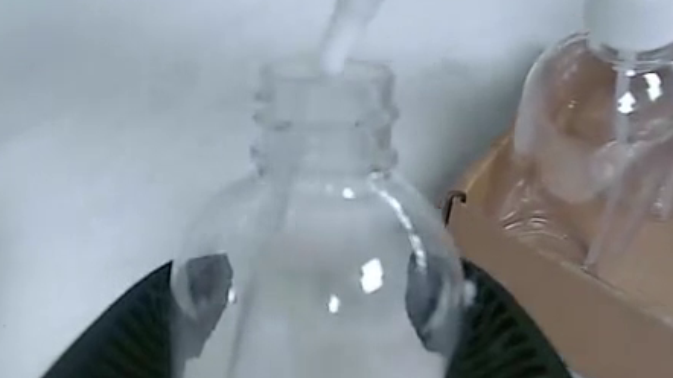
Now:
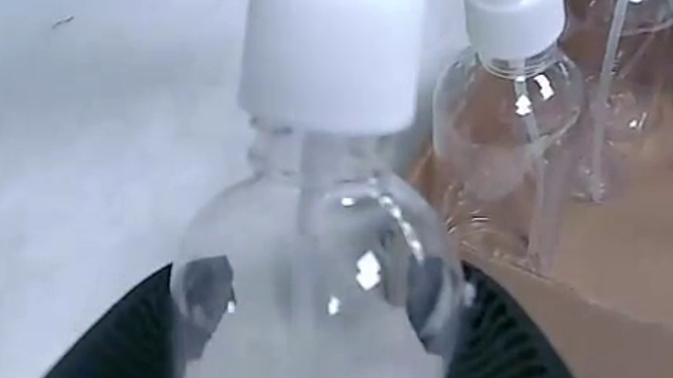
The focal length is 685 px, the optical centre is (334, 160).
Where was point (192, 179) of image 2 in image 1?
[242, 134]
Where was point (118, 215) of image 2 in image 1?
[163, 161]
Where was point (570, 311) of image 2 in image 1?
[636, 328]
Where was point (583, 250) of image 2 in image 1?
[644, 266]
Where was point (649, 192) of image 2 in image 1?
out of view
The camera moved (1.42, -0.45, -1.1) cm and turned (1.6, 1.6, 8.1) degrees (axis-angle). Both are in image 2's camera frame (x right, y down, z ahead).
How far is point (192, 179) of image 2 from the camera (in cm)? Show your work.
Match in image 1: (242, 134)
Lens distortion: small
Without the rotation = (242, 134) rotated by (-1.6, -1.6, -8.1) degrees = (221, 168)
Disparity in x = 221 - 192 = 29 px
Pixels from centre = 221 - 334 = -113 px
Depth = (focal length * move right - pixels from centre * move ahead) / disparity = (685 * 1.42 - (-113) * (-1.1)) / 29 = (972.7 - 124.3) / 29 = 848.4 / 29 = 29.3 cm
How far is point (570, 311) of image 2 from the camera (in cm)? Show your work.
Match in image 1: (636, 328)
Lens distortion: small
Without the rotation = (636, 328) rotated by (-1.6, -1.6, -8.1) degrees = (637, 303)
Disparity in x = 637 - 570 = 67 px
Pixels from centre = 637 - 334 = 303 px
Depth = (focal length * move right - pixels from centre * move ahead) / disparity = (685 * 1.42 - 303 * (-1.1)) / 67 = (972.7 - (-333.3)) / 67 = 1306 / 67 = 19.5 cm
